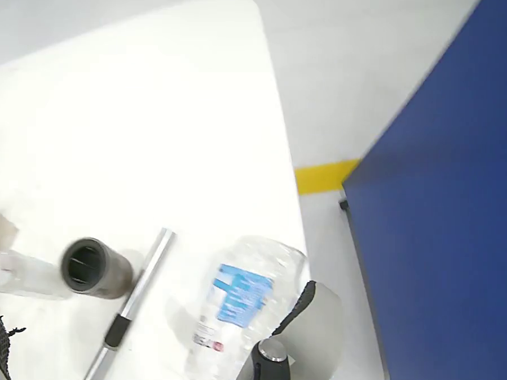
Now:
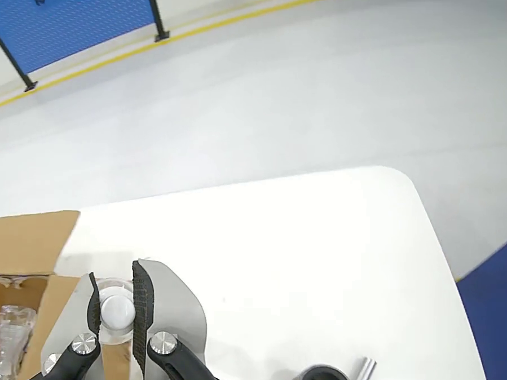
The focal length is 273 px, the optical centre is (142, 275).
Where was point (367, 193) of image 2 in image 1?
[198, 32]
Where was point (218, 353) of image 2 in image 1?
[21, 250]
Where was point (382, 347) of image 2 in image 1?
[189, 217]
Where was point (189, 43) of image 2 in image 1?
out of view
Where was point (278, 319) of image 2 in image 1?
[83, 202]
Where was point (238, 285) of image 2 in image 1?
[45, 169]
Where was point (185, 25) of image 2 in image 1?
out of view
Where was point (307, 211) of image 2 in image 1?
[128, 66]
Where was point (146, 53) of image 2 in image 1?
out of view
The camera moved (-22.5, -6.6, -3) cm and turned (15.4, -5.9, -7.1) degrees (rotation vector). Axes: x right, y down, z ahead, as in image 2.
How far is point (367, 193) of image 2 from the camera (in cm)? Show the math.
Match in image 1: (198, 32)
Lens distortion: too large to triangulate
Depth by eye ≈ 40.7 cm
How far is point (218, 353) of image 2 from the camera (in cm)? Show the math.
Match in image 1: (21, 250)
Lens distortion: small
With the camera's turn undone = (21, 250) rotated by (-15.4, 5.9, 7.1) degrees = (52, 311)
Parallax in x = 52 - 218 = -166 px
Pixels from centre = 52 - 142 = -90 px
Depth = (focal length · move right - pixels from centre · move ahead) / parallax = (273 · (-22.5) - (-90) · (-3)) / (-166) = (-6142.5 - 270) / (-166) = -6412.5 / (-166) = 38.6 cm
